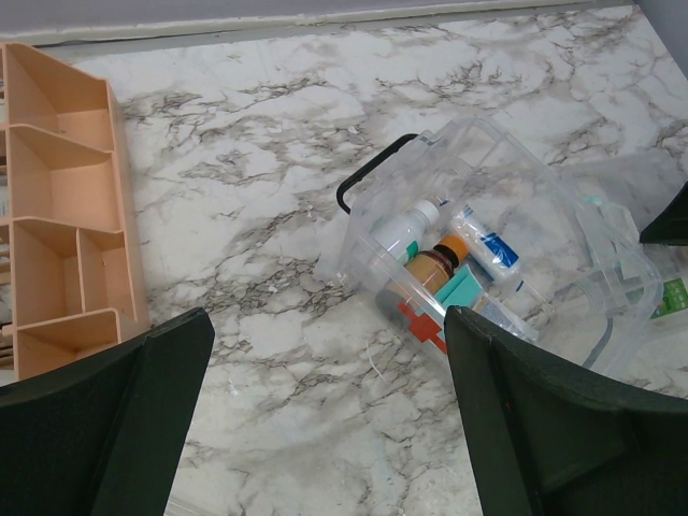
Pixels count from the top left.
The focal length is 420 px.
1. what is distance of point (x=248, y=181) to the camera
It's roughly 43.1 centimeters from the lens.
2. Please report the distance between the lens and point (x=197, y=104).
The depth is 45.3 centimeters.
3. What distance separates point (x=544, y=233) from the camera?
It's 46.8 centimeters away.
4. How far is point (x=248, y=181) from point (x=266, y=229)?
That's roughly 5.7 centimeters.
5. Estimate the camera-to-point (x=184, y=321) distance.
About 12.5 centimeters.
